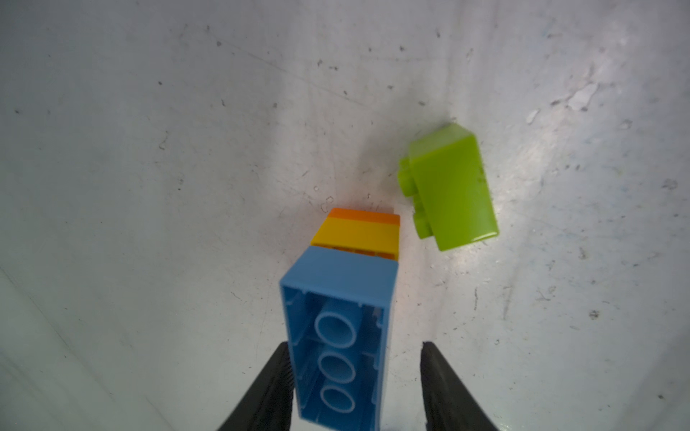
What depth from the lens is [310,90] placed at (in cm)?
9.3

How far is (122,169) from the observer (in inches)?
4.77

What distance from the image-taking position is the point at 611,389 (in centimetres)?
13.1

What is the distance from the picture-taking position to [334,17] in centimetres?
8.2

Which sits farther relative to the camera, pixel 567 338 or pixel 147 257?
pixel 147 257

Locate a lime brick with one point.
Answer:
(454, 190)

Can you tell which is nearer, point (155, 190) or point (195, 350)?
point (155, 190)

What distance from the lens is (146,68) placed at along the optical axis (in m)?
0.099

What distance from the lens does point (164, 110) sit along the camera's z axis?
0.105 metres

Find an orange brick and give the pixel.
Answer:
[364,216]

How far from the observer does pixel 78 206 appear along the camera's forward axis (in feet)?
0.446

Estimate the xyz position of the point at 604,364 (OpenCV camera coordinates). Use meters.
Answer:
(0.128, 0.072, 0.125)

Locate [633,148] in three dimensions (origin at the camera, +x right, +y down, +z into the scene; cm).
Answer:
(9.6, -2.2, 8.4)

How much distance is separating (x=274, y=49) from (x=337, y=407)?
0.399ft

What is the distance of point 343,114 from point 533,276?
0.107 meters

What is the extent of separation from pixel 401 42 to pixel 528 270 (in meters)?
0.103

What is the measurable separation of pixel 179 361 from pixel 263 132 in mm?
187

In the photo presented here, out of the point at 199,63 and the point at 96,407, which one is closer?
the point at 199,63

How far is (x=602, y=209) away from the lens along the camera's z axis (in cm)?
9.4

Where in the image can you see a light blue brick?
[336, 336]
